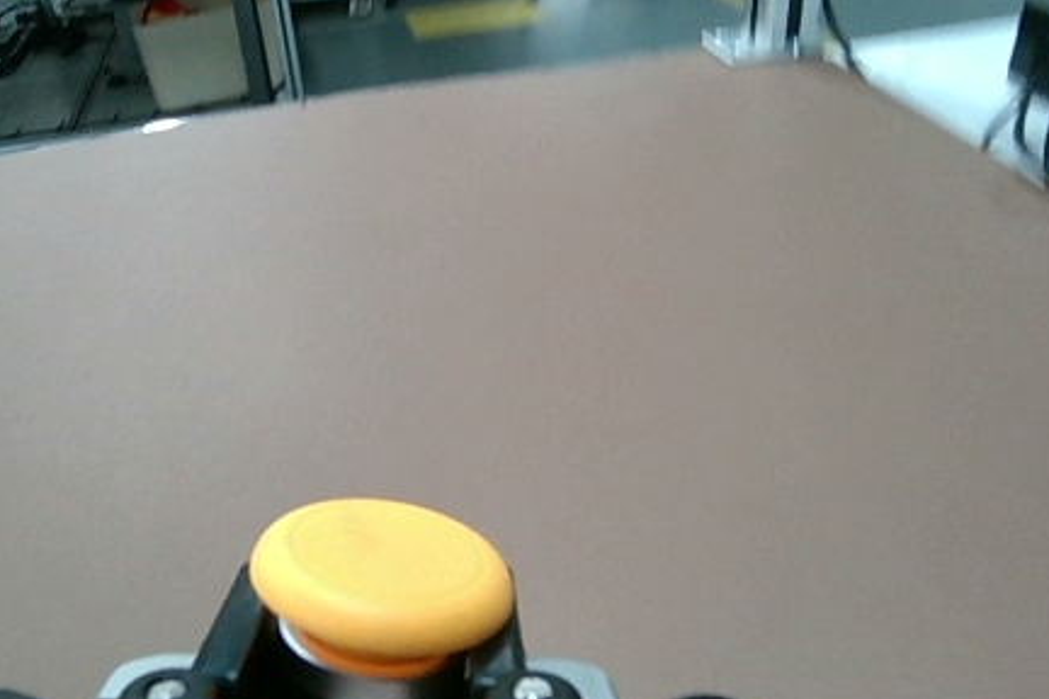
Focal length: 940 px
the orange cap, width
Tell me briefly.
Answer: 3.5 cm, roughly.
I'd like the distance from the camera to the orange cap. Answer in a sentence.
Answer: I'd estimate 12.6 cm.
